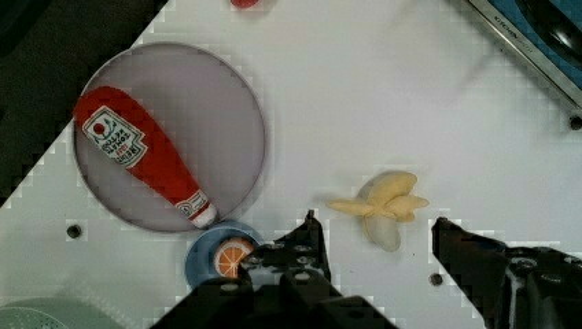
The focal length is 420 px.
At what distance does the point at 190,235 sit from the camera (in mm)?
562

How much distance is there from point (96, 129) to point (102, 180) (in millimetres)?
101

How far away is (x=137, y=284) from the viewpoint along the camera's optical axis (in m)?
0.56

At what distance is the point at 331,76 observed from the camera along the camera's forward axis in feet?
1.87

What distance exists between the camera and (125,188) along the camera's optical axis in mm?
559

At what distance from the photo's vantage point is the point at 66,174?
56.1 cm

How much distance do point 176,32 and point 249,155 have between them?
18.9cm

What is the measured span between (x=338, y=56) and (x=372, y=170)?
160 mm

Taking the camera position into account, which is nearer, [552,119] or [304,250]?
[304,250]

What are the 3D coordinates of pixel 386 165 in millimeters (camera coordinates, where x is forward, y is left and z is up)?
(568, -119, -7)

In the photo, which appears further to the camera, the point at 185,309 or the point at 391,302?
the point at 391,302

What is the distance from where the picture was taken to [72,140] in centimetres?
55.7

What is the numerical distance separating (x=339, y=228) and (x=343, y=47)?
24.3cm

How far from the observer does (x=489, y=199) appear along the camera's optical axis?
0.57 m

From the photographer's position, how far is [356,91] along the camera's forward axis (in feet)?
1.87

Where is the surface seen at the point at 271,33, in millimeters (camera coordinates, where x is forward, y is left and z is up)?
(566, 35, 169)

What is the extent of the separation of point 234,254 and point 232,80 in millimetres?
228

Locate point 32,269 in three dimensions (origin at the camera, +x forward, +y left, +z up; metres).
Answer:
(0.562, 0.351, -0.145)

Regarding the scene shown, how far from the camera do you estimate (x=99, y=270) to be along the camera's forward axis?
0.56 metres

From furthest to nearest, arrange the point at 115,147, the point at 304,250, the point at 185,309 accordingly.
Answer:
the point at 115,147
the point at 304,250
the point at 185,309

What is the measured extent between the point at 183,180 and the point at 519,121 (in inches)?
17.64

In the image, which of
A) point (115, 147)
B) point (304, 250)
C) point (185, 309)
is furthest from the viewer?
point (115, 147)
